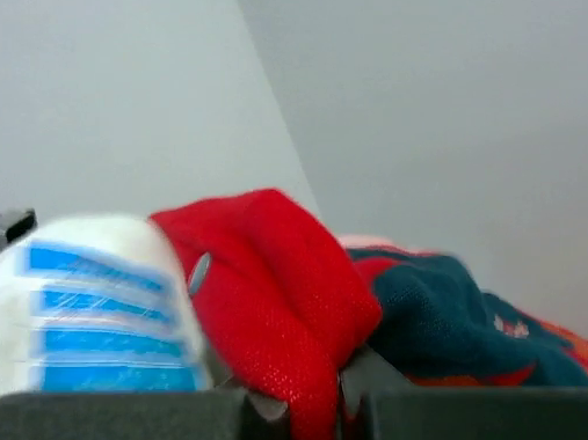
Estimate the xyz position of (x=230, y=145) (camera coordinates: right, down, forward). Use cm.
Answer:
(-12.7, -15.0, 93.6)

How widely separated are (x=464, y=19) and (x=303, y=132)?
0.420m

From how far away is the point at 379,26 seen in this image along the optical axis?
0.714m

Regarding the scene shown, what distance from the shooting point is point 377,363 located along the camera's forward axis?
9.0 centimetres

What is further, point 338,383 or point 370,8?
point 370,8

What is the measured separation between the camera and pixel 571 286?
2.075ft

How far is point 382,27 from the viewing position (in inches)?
27.99

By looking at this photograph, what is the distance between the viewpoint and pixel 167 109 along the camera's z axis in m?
0.872

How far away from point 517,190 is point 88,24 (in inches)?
29.49

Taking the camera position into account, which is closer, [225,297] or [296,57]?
[225,297]

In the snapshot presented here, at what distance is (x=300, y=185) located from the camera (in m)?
1.015

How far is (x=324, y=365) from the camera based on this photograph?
0.082 meters

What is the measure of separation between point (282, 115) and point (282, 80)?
0.077m

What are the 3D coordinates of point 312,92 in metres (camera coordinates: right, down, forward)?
(0.037, -0.246, 0.888)

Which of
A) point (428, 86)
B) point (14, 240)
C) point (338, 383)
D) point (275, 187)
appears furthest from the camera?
point (275, 187)

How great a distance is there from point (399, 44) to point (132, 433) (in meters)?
0.745

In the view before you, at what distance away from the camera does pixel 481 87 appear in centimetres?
62.1

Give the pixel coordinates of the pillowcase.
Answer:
[283, 295]
